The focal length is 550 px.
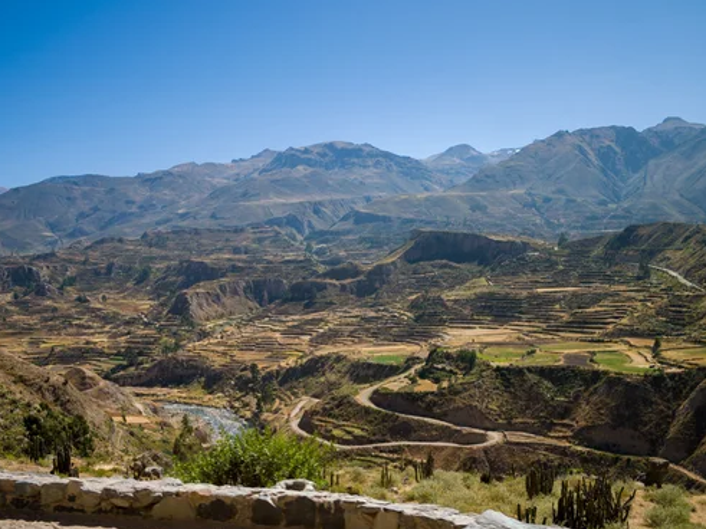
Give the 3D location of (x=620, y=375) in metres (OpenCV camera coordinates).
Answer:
(29.46, 12.30, 59.79)

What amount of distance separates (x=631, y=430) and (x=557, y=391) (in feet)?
32.2

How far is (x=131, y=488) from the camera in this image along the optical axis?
1029 cm

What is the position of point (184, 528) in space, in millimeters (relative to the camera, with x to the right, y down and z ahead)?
(-2998, 4710, 9695)

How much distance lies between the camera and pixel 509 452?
53.8 metres

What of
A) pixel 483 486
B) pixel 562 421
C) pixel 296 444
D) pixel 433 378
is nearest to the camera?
pixel 296 444

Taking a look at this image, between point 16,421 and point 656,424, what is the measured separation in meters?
54.7

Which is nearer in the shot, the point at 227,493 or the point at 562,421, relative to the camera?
the point at 227,493

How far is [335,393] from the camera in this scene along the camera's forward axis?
78041mm

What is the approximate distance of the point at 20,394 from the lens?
38.1 meters

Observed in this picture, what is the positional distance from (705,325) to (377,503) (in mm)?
83710

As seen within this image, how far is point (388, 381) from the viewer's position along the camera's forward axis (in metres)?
78.3

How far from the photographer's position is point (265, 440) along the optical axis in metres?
15.8

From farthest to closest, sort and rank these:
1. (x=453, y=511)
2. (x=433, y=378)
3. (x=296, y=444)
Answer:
(x=433, y=378) → (x=296, y=444) → (x=453, y=511)

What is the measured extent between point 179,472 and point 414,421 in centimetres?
4959

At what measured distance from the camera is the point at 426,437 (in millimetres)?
60638

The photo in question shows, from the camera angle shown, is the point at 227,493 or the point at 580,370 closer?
the point at 227,493

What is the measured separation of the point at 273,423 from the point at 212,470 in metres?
63.8

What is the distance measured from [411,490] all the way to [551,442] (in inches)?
1670

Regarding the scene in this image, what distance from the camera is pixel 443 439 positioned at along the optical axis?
2348 inches

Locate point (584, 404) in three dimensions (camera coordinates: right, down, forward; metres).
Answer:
(25.24, 15.30, 59.15)

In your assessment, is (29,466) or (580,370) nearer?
(29,466)

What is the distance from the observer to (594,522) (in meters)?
14.3
